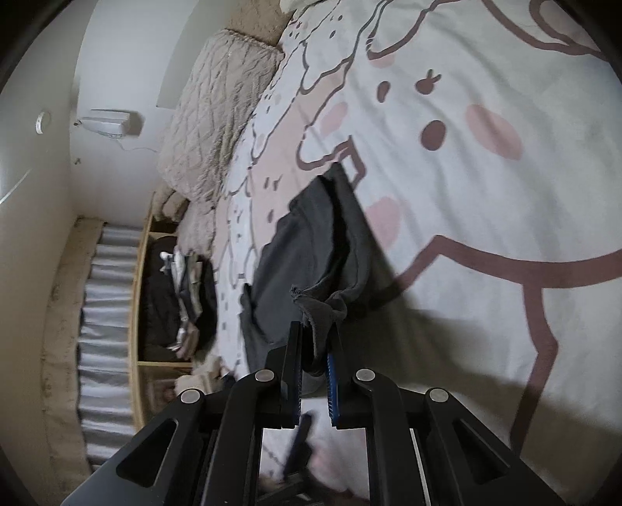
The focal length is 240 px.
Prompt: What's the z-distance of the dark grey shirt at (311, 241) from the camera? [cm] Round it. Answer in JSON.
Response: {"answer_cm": 25}

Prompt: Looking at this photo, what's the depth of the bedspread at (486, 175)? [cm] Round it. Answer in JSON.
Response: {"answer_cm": 10}

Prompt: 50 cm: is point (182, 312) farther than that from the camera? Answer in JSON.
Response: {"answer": true}

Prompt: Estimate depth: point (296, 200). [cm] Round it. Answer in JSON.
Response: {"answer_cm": 27}

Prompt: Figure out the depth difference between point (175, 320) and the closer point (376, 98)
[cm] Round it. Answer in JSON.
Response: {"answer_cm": 42}

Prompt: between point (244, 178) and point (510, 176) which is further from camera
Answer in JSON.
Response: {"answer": "point (244, 178)"}

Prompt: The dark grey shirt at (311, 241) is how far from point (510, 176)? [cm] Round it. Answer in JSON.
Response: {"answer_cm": 20}

